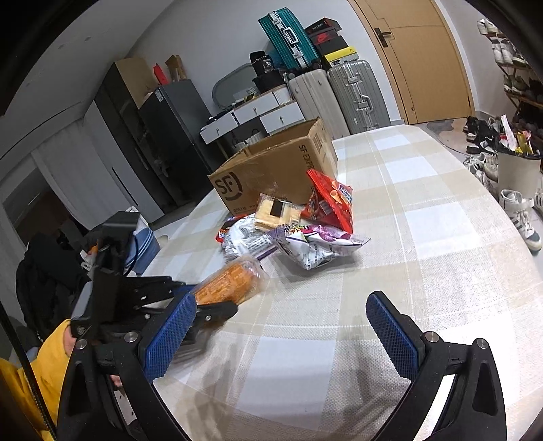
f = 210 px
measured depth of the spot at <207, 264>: 33.1 cm.
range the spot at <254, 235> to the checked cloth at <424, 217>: 21.5 cm.
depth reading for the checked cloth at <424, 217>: 19.9 cm.
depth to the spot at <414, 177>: 26.0 cm.
